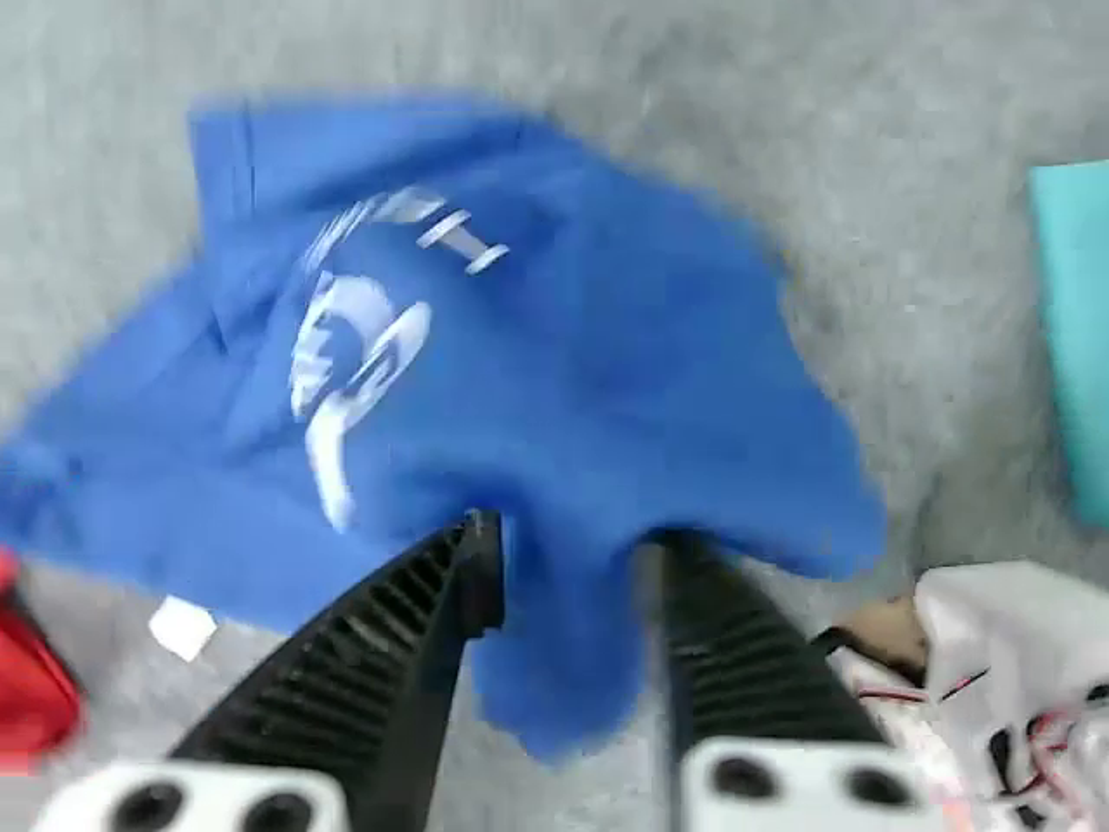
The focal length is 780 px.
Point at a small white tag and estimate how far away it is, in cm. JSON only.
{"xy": [182, 628], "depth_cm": 27.9}
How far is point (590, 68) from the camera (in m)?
0.271
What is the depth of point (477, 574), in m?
0.121
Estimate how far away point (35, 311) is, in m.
0.273
